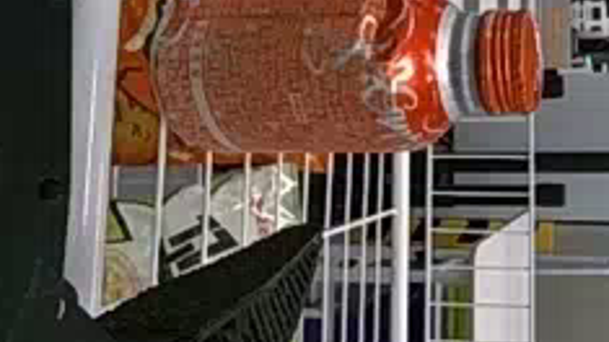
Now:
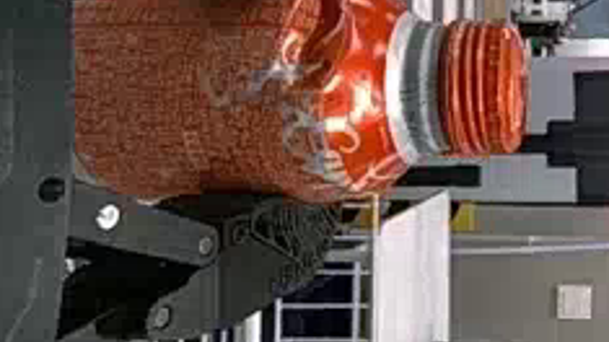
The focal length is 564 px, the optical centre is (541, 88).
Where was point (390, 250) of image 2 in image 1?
[485, 272]
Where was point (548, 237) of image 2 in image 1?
out of view
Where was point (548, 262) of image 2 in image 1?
out of view
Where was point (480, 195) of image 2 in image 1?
[563, 214]
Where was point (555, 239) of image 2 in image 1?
out of view
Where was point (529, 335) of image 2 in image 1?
out of view
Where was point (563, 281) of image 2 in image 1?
out of view
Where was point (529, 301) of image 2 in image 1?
out of view
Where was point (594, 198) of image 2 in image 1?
out of view
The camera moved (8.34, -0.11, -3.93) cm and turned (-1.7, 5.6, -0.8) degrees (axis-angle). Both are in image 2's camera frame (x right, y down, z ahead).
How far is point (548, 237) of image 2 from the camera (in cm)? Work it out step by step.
Same point in image 1: out of view, so can't triangulate
Depth: about 203.5 cm
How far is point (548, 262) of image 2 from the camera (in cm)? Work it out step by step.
Same point in image 1: out of view, so can't triangulate
Depth: about 203.3 cm
